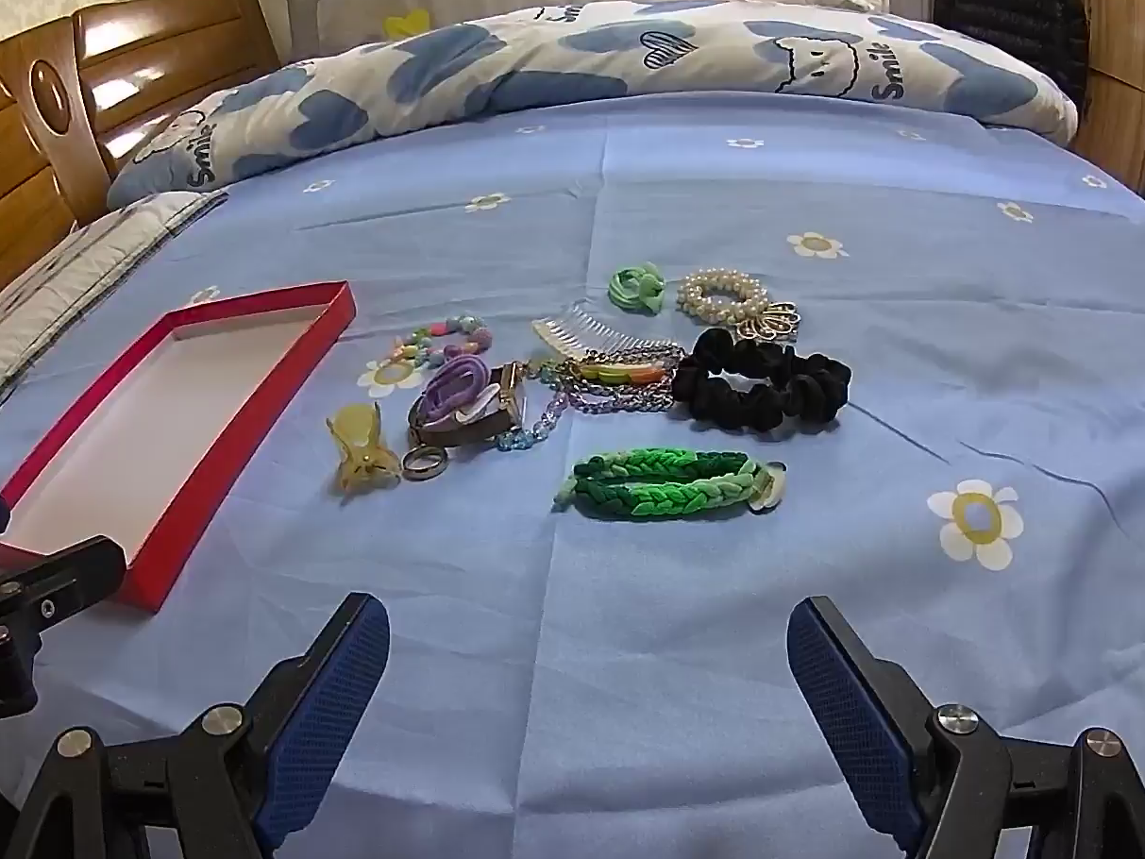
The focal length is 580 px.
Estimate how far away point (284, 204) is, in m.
0.687
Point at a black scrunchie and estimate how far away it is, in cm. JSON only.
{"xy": [809, 389], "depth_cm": 25.9}
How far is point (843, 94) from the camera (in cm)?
78.6
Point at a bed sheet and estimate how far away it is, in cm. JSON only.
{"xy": [589, 807], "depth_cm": 14.5}
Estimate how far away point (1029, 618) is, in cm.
16.4
